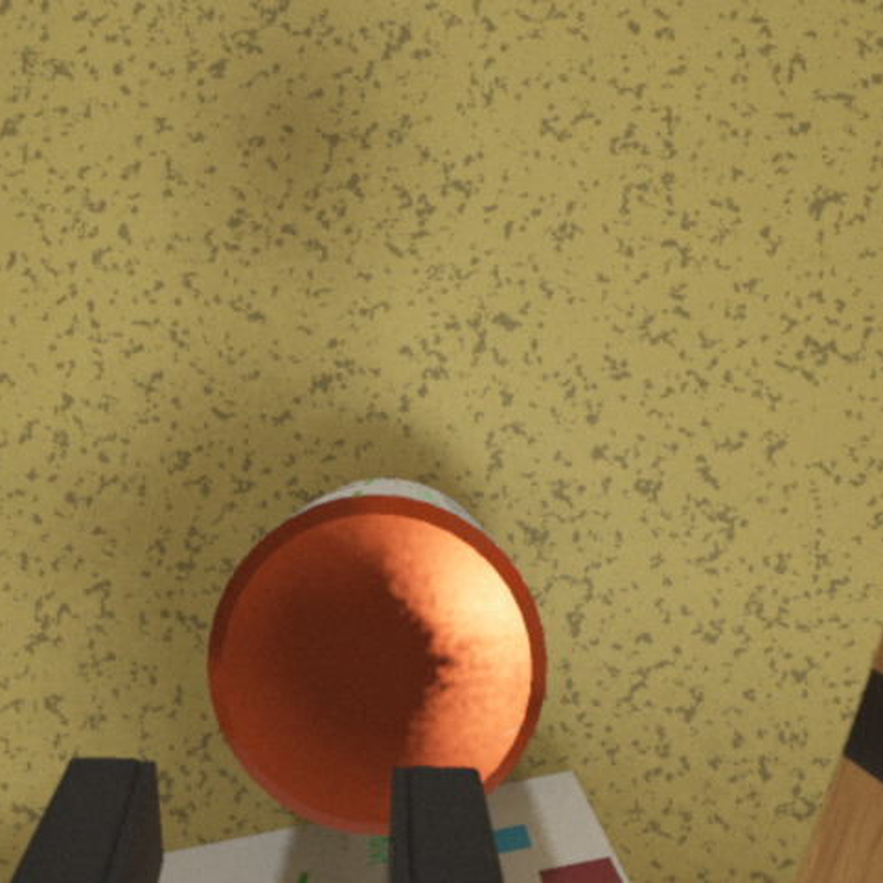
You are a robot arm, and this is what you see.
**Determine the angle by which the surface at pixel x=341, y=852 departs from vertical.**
about 0 degrees

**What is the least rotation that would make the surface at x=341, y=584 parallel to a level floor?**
about 0 degrees

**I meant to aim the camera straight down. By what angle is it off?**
about 2 degrees

